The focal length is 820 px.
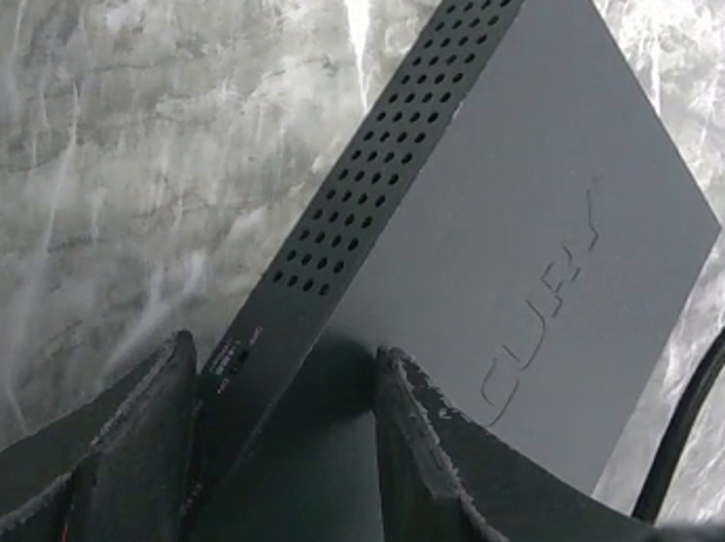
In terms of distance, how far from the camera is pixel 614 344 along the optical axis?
206 mm

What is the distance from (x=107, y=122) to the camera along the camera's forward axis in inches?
5.42

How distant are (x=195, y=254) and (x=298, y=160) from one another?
0.095ft

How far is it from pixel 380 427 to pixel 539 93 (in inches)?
3.32

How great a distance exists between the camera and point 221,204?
0.15 metres

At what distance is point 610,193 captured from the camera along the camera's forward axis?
197mm

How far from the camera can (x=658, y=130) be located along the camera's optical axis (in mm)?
207

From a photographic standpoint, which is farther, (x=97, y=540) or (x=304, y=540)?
(x=304, y=540)

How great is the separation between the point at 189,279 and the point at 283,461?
0.04 metres

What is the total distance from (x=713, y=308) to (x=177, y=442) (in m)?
0.21

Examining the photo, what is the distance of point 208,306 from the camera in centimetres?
15.6

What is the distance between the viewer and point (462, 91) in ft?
0.54

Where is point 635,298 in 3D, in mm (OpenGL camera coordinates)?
(68, -7, -209)

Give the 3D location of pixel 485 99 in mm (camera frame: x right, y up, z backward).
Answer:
(25, 35, -168)

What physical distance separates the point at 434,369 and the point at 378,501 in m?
0.03

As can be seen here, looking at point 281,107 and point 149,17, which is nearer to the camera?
point 149,17

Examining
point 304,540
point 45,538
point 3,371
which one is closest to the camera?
point 45,538

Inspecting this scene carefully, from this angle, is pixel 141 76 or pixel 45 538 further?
pixel 141 76

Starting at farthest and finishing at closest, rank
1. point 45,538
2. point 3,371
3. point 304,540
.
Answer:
point 304,540
point 3,371
point 45,538

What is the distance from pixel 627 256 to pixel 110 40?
13.2 cm

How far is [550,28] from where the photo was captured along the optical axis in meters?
0.18

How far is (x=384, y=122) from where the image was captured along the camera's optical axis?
17.0 centimetres

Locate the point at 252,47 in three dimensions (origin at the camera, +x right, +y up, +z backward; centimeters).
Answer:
(-2.1, 4.2, -15.4)
